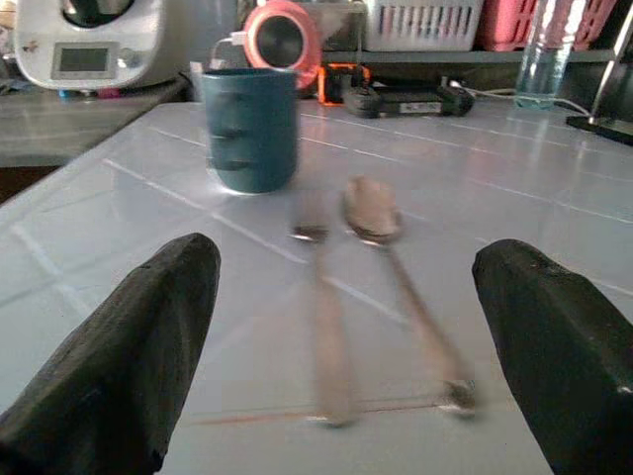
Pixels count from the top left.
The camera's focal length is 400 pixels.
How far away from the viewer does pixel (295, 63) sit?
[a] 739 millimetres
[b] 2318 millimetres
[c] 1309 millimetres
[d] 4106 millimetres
a
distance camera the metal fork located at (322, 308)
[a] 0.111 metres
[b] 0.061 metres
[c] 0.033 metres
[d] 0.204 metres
d
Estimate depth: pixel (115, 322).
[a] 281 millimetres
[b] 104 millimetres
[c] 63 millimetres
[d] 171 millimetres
c
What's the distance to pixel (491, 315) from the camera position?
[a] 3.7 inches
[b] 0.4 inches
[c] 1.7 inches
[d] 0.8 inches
a
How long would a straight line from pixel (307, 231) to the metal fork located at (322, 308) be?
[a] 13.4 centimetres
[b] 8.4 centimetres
b
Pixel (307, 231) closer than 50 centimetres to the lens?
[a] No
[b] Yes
b
